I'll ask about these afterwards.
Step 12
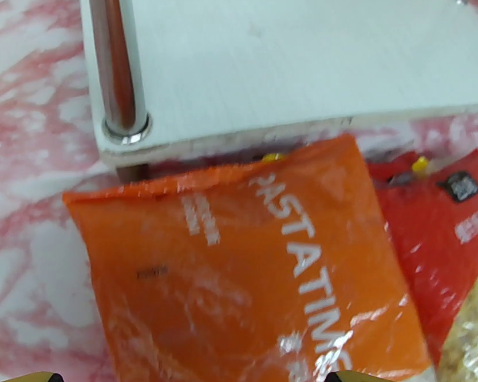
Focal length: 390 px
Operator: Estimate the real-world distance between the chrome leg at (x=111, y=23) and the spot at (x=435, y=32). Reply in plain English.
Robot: A string stretched from the chrome leg at (x=111, y=23) to the spot at (x=435, y=32) would measure 35.3cm.
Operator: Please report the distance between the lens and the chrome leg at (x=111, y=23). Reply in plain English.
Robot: The chrome leg at (x=111, y=23) is at a depth of 14.0cm.
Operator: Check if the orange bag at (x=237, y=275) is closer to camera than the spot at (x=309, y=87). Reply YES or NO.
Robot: YES
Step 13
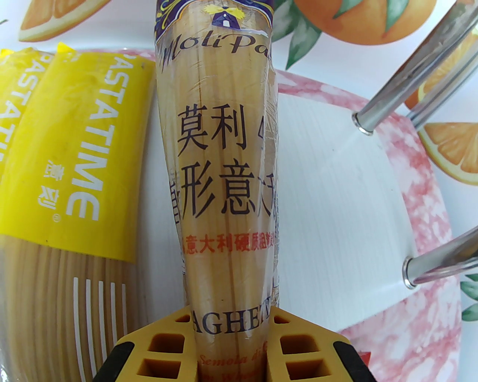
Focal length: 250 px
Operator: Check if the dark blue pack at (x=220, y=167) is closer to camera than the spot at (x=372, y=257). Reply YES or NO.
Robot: YES
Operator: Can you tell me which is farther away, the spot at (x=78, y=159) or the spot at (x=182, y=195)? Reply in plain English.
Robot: Between the spot at (x=78, y=159) and the spot at (x=182, y=195), the object deeper in the scene is the spot at (x=78, y=159).
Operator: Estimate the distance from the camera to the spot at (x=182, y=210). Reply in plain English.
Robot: The camera depth at the spot at (x=182, y=210) is 6.2cm.
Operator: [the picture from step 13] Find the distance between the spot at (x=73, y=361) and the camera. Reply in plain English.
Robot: Judging by eye, the spot at (x=73, y=361) is 6.5cm from the camera.
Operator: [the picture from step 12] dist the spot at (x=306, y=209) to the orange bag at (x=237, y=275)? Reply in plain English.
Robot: The orange bag at (x=237, y=275) lies at a distance from the spot at (x=306, y=209) of about 4.9cm.
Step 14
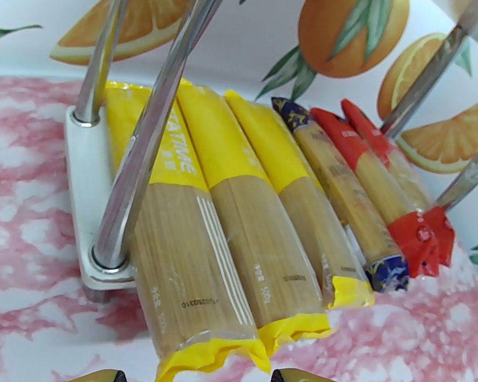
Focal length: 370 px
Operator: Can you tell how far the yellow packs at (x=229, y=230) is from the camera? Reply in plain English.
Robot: From the viewpoint of this photo, the yellow packs at (x=229, y=230) are 28.7cm away.
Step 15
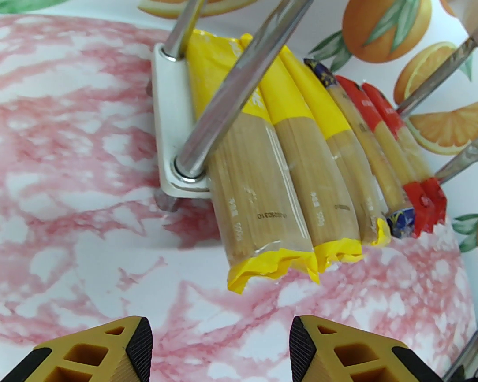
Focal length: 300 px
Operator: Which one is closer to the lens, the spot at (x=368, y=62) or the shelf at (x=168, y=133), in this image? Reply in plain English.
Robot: Between the spot at (x=368, y=62) and the shelf at (x=168, y=133), the one more in the foreground is the shelf at (x=168, y=133).
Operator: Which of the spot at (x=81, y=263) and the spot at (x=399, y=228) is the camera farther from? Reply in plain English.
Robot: Between the spot at (x=81, y=263) and the spot at (x=399, y=228), the object deeper in the scene is the spot at (x=399, y=228).
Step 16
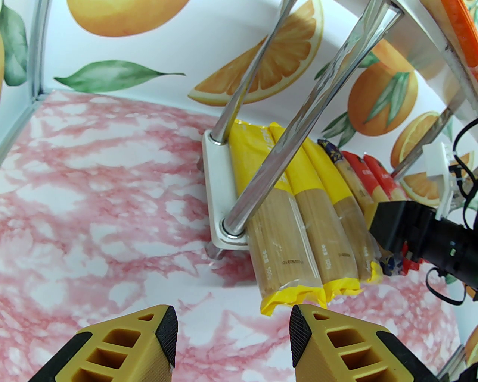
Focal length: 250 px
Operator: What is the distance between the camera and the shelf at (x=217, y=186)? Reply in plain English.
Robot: From the viewpoint of this photo, the shelf at (x=217, y=186) is 31.8cm away.
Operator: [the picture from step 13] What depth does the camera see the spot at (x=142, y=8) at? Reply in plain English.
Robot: Measured from the camera, the spot at (x=142, y=8) is 24.8cm away.
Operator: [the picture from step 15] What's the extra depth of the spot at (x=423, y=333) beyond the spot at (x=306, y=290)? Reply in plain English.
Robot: Subtracting the depth of the spot at (x=306, y=290) from that of the spot at (x=423, y=333) gives 6.7cm.
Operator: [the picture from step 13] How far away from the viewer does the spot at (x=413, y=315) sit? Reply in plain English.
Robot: The z-distance from the camera to the spot at (x=413, y=315) is 22.9cm.
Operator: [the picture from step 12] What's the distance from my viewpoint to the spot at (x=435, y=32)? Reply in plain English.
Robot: In camera coordinates, the spot at (x=435, y=32) has a depth of 34.7cm.
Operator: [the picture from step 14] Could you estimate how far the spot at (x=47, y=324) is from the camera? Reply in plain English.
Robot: Judging by eye, the spot at (x=47, y=324) is 25.3cm from the camera.
